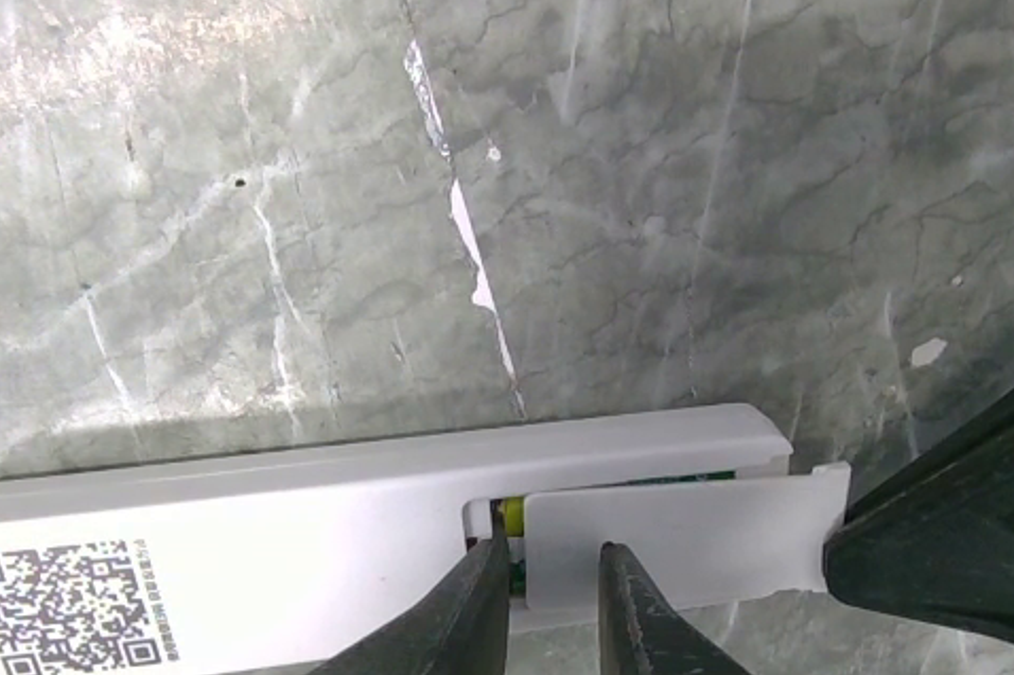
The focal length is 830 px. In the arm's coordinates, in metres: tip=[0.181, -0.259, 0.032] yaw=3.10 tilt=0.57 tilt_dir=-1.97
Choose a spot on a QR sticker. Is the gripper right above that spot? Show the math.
QR sticker: at (66, 612)
Spot straight below the gripper: (555, 555)
Error right in the picture ~ -0.083 m
Error up in the picture ~ -0.004 m
Picture right, in the arm's axes = (cos(yaw), sin(yaw)) = (cos(3.10), sin(3.10)) = (-0.999, 0.042)
Picture up, in the arm's axes = (-sin(yaw), cos(yaw)) = (-0.042, -0.999)
Move = error right * picture right + error up * picture up = -0.083 * (-0.999, 0.042) + (-0.004) * (-0.042, -0.999) = (0.083, 0.001) m
New position = tip + move = (0.181, -0.259) + (0.083, 0.001) = (0.264, -0.258) m
Length of the move = sqrt(0.083**2 + 0.001**2) = 0.083 m
Lined up (within 0.02 m)? 0.083 >= 0.02, so no
